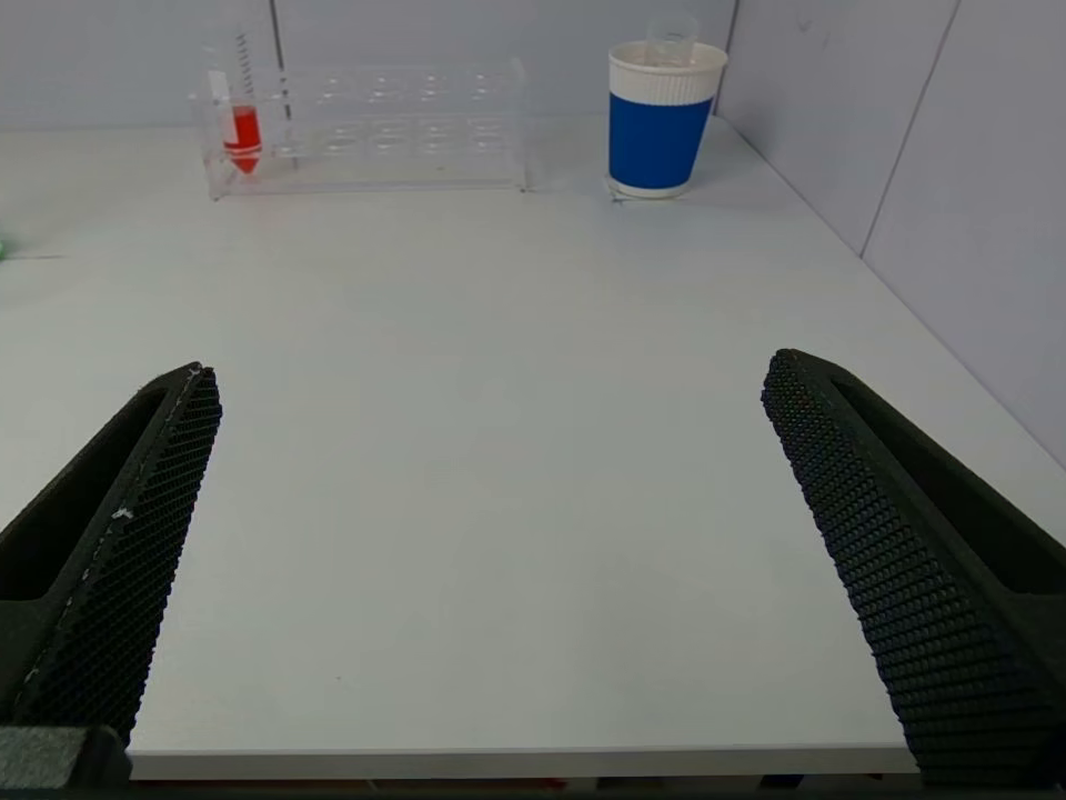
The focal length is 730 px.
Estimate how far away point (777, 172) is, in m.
0.555
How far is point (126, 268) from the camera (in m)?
0.462
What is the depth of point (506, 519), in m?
0.287
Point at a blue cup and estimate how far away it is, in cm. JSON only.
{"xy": [660, 96], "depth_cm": 46.7}
